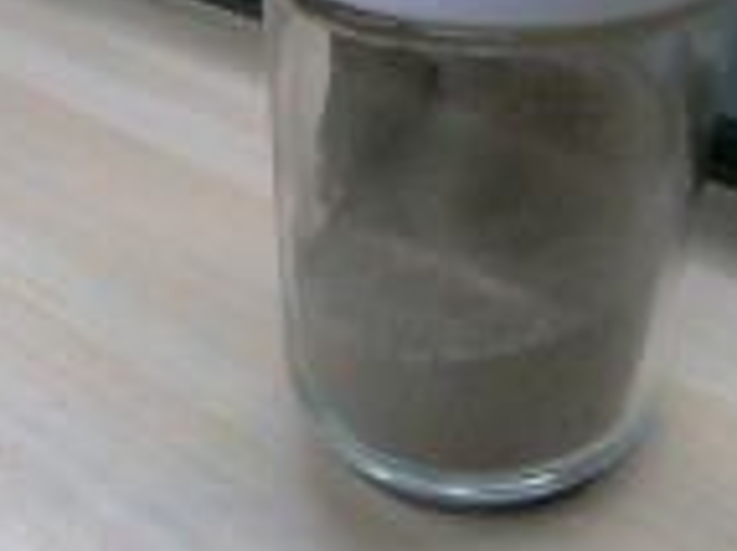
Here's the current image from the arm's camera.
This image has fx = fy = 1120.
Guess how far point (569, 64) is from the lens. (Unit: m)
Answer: From where the picture was taken, point (569, 64) is about 0.146 m away.
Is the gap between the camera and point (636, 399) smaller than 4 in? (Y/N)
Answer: N.
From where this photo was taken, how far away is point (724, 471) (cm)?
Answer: Point (724, 471) appears at a camera distance of 20.2 cm.
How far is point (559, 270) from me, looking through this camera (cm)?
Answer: The distance from the camera to point (559, 270) is 16.6 cm.
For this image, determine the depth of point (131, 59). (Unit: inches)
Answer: The z-distance from the camera to point (131, 59) is 12.7 in.
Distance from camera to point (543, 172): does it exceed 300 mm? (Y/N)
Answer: N.
